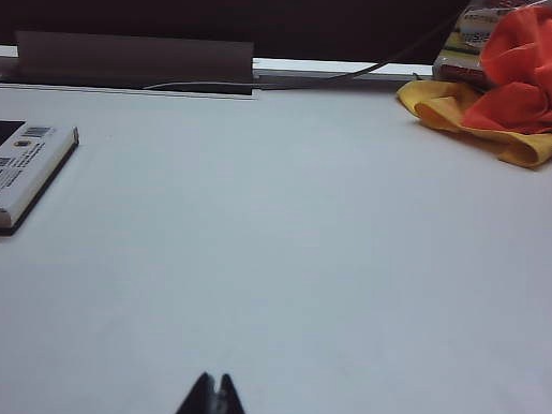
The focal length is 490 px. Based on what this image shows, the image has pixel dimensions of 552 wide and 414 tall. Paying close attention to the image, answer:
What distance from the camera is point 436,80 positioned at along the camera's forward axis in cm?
70.1

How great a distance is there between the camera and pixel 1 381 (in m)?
0.265

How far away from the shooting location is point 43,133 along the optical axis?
1.596ft

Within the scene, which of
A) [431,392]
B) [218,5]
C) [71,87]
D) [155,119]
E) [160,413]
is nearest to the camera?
[160,413]

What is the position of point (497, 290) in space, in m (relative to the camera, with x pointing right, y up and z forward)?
(0.158, -0.059, 0.359)

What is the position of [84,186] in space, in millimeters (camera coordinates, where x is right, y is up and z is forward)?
(-179, 19, 449)

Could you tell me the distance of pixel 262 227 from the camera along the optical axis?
40.8 centimetres

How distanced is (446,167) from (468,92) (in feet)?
0.613

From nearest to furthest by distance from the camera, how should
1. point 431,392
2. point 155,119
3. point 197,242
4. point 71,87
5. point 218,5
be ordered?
point 431,392 < point 197,242 < point 155,119 < point 71,87 < point 218,5

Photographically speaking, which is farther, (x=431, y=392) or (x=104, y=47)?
(x=104, y=47)

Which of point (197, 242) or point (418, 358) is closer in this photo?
point (418, 358)

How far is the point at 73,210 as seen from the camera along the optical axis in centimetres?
41.2

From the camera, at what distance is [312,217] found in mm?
427

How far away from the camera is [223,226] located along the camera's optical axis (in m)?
0.406

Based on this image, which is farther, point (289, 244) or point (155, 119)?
point (155, 119)

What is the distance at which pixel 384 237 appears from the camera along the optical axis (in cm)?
40.7

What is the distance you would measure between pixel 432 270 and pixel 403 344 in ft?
0.277

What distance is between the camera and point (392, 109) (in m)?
0.675

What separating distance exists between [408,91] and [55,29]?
55.5 cm

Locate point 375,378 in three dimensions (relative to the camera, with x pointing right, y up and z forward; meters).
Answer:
(0.057, -0.097, 0.286)

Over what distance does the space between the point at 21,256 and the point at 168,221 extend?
112mm

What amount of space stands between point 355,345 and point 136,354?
0.131m

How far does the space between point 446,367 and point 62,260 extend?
269 mm
